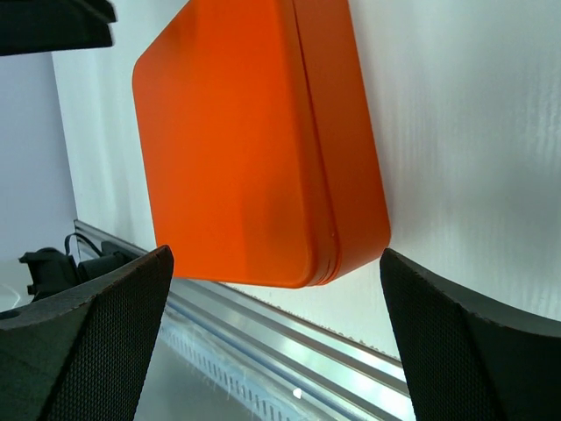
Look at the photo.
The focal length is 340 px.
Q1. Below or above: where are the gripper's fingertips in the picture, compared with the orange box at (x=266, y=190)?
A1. below

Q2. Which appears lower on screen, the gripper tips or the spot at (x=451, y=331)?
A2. the spot at (x=451, y=331)

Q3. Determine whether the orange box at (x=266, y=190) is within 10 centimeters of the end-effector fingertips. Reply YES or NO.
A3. YES

